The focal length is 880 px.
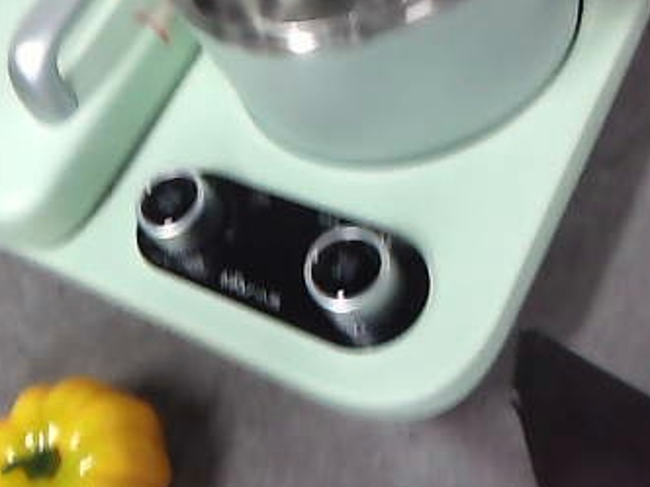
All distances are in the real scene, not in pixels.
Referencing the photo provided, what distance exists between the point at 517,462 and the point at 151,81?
0.737 feet

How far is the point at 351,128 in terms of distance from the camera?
1.113ft

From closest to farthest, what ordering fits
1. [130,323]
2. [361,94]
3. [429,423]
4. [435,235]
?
[361,94] < [435,235] < [429,423] < [130,323]

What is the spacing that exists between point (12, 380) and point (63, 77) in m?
0.16

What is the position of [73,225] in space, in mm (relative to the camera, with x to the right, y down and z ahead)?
(-114, -7, 391)

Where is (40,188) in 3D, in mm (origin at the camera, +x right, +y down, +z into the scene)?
(-124, -23, 376)

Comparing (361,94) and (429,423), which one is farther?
(429,423)

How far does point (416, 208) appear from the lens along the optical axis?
0.35 metres

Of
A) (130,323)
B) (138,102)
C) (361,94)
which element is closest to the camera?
(361,94)

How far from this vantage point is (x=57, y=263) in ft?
1.29

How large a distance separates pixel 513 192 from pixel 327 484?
0.453ft

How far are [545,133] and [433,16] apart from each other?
81 millimetres

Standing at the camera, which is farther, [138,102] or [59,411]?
[138,102]

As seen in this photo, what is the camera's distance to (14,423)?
368 millimetres

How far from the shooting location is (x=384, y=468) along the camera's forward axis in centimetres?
36.6

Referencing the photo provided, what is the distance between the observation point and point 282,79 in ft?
1.04

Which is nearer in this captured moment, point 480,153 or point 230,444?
point 480,153

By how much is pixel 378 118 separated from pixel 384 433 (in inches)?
5.09

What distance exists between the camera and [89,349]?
43.3 centimetres

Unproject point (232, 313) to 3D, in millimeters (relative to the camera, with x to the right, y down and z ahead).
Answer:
(-37, 28, 353)

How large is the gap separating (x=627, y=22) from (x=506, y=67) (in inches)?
2.55

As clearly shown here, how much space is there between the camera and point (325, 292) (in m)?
0.33

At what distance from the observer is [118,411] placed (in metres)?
0.36
